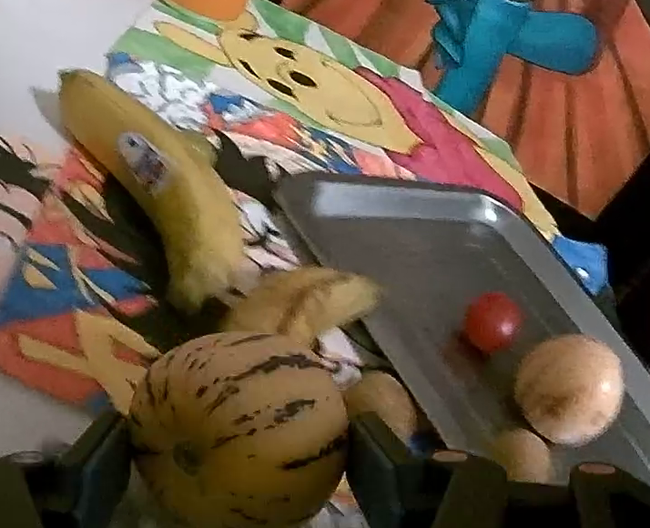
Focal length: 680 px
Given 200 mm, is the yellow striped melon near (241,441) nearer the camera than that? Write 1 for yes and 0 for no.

1

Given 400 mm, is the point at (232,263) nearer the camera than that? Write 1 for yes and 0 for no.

1

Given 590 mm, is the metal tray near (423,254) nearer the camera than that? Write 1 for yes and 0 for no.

1

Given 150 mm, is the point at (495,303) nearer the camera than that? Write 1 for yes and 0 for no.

0

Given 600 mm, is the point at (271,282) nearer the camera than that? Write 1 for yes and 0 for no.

1

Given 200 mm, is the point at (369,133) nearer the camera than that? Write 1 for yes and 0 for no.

0

